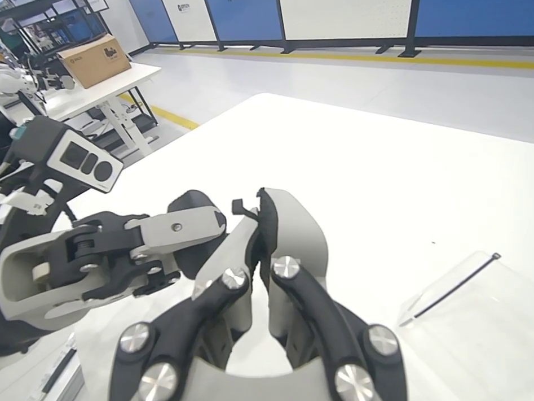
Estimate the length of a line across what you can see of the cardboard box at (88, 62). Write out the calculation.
Real size ≈ 30.5 cm
Edges: (69, 71), (121, 48)
Size in the image = √((121 − 69)² + (71 − 48)²) = 57 px
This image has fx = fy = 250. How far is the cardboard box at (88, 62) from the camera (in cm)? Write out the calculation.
Depth = focal length × real size ÷ size in the image = 250 × 30.5 ÷ 57 = 133.8 cm
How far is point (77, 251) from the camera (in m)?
0.14
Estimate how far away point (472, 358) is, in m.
0.20
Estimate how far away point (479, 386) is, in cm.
19.1
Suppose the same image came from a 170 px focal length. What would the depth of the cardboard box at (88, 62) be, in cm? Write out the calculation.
Depth = focal length × real size ÷ size in the image = 170 × 30.5 ÷ 57 = 91.0 cm
